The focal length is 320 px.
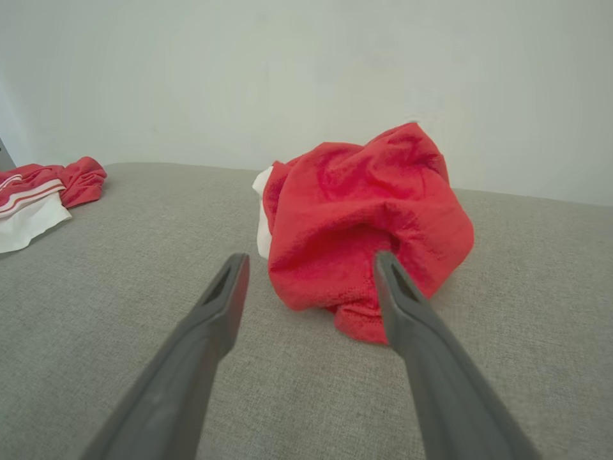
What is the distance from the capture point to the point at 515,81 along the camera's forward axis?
447 mm

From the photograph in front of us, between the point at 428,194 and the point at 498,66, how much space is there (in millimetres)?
385

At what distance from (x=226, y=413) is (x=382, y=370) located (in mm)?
93

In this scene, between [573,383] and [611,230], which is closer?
[573,383]

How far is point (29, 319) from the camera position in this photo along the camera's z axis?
25.1cm

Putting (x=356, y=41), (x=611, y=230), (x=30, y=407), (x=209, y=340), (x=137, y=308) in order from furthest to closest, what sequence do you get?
(x=356, y=41) → (x=611, y=230) → (x=137, y=308) → (x=30, y=407) → (x=209, y=340)

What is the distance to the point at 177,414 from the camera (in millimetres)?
62

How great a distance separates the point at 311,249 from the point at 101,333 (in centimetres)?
17.1

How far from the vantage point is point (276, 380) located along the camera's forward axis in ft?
0.598

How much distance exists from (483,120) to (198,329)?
54.4cm

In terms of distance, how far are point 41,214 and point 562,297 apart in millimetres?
539

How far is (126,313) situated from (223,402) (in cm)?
11.8

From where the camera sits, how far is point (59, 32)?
0.752m

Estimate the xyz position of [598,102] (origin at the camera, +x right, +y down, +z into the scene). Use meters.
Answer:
(0.410, -0.180, 0.415)

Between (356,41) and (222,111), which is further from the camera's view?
(222,111)

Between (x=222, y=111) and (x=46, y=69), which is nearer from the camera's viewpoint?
(x=222, y=111)

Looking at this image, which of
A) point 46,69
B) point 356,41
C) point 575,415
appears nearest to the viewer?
point 575,415

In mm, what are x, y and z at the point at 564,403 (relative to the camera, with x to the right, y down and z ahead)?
(139, 93, 150)

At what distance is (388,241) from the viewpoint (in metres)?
0.191

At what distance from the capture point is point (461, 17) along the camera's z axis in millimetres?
443

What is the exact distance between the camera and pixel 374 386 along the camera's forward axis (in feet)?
0.562

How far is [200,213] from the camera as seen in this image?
364mm

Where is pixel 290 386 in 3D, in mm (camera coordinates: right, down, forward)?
(-9, 92, 178)
